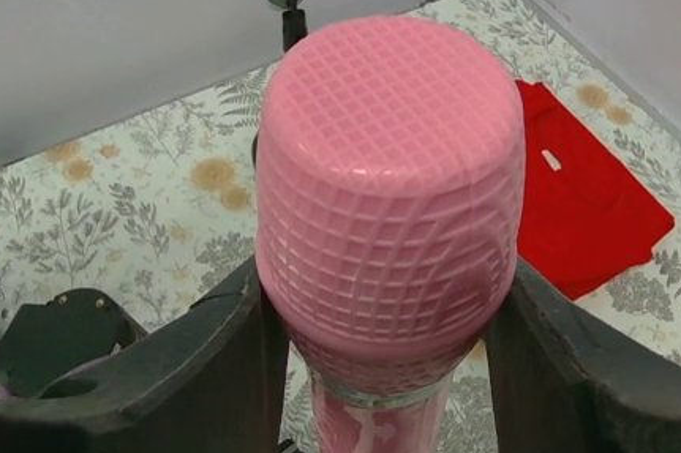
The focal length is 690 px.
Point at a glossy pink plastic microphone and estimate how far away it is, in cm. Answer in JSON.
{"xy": [392, 128], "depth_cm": 9.1}
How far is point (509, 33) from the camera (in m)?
0.88
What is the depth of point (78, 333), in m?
0.32
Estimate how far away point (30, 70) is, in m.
0.71
